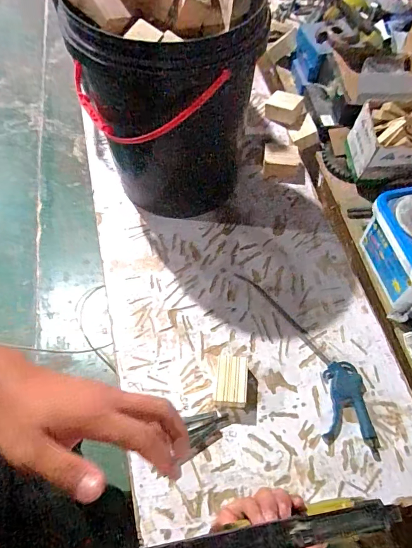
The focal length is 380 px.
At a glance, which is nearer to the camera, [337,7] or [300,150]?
[300,150]

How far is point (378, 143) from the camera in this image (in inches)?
33.90

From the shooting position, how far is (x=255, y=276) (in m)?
0.80

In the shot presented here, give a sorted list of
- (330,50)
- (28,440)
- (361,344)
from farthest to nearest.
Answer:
(330,50) → (361,344) → (28,440)

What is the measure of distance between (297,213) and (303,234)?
63mm

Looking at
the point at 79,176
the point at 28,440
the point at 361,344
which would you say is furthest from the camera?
the point at 79,176

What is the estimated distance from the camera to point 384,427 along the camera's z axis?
634 mm

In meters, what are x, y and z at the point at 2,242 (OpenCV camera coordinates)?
(-0.990, -0.147, 1.918)

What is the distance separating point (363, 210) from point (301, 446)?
575mm

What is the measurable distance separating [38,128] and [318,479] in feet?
8.04

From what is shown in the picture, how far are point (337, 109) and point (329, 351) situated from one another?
678mm

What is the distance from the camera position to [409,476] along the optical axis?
59.5cm

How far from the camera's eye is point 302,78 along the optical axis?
117.0cm

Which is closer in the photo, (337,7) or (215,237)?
(215,237)

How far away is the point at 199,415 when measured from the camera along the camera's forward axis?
649 millimetres

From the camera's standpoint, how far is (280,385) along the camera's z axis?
0.68m

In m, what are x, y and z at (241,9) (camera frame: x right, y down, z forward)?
(0.064, -0.460, 0.701)

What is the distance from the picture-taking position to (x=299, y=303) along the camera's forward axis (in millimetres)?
772

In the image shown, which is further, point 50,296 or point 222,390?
point 50,296

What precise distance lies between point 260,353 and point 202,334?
119 millimetres

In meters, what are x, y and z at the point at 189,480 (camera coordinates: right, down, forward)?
(-0.027, 0.343, 0.598)

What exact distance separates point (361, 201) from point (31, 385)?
0.84m

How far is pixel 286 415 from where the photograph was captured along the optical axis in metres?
0.65
